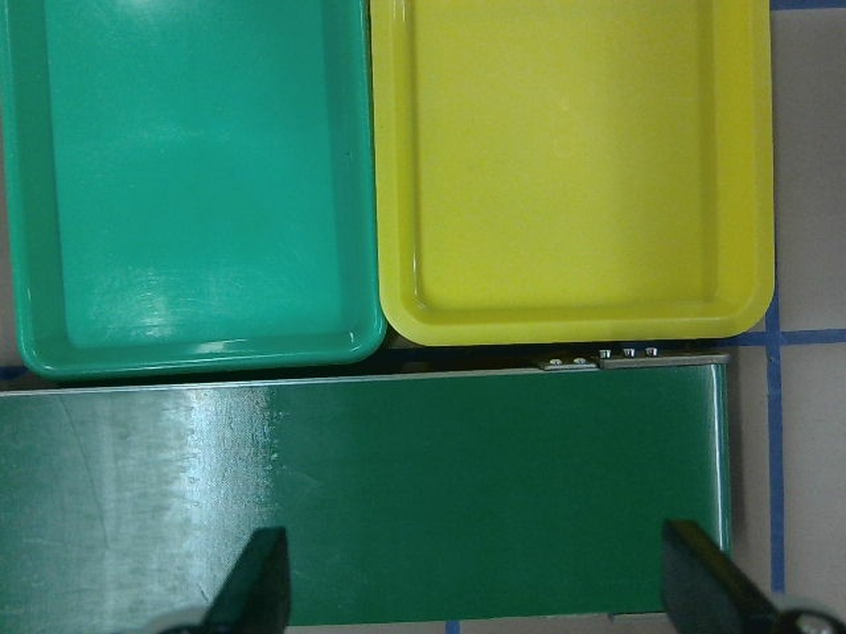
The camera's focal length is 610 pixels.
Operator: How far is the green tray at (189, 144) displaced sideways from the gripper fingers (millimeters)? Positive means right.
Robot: -180
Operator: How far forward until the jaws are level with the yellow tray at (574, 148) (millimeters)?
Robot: 293
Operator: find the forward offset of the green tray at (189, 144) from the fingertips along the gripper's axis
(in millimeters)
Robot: 293
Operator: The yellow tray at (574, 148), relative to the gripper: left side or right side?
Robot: right
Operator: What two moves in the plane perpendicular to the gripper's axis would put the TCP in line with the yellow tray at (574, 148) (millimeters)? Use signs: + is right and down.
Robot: [92, -146]
